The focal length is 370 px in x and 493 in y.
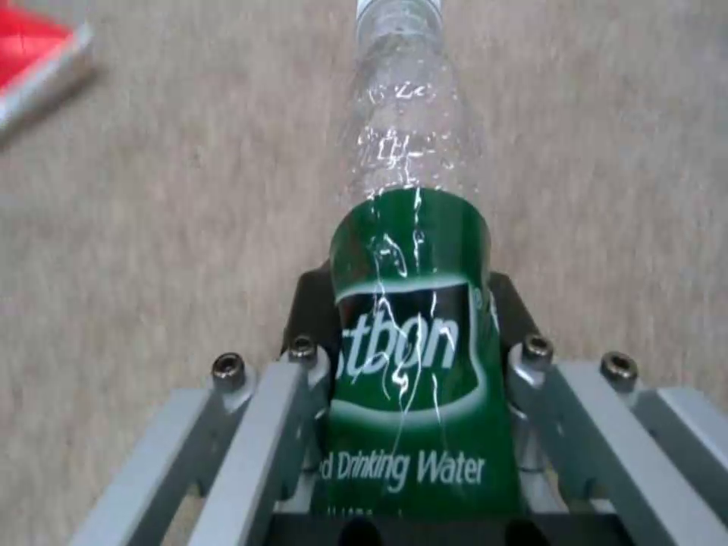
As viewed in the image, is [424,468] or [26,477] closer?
[424,468]

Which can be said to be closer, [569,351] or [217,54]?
[569,351]

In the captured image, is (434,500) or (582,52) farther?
(582,52)

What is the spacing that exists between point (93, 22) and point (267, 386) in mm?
334

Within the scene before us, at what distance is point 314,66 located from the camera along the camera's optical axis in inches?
10.47

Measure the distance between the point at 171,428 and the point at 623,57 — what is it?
35.1cm

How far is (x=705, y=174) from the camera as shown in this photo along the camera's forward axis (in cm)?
21.8

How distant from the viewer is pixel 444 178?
0.105 m

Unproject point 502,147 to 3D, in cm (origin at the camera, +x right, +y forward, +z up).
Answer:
(8.5, 22.6, 5.9)

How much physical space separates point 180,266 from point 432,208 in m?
0.133

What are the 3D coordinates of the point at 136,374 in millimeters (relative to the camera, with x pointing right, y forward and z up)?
(-94, 150, -31)

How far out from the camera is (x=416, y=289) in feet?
0.296

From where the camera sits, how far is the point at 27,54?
0.216 m

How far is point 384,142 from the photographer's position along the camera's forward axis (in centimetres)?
11.1

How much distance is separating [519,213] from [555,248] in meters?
0.023

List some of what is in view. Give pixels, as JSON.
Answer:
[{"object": "clear water bottle", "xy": [413, 303]}]

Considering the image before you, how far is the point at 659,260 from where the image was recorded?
186mm

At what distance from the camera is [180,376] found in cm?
15.0
